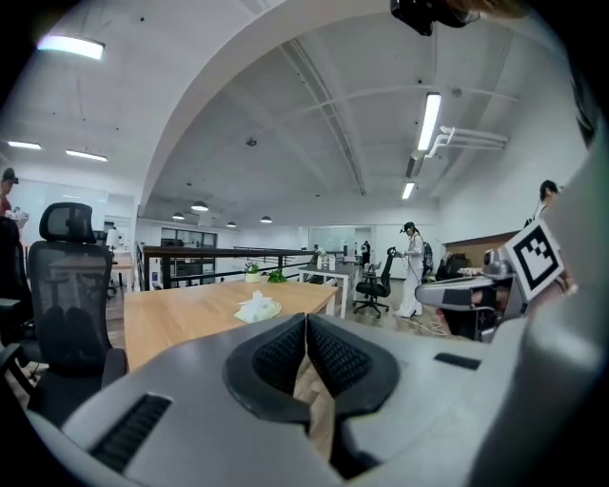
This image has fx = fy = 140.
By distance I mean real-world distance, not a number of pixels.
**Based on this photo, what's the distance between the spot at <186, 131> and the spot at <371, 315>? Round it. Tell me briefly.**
~5.3 metres

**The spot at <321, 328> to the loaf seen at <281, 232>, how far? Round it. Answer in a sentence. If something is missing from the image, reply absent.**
absent

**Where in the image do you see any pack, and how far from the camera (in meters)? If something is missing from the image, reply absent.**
<258, 308>, 0.5 metres

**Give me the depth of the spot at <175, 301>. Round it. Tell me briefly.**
Roughly 0.6 metres.

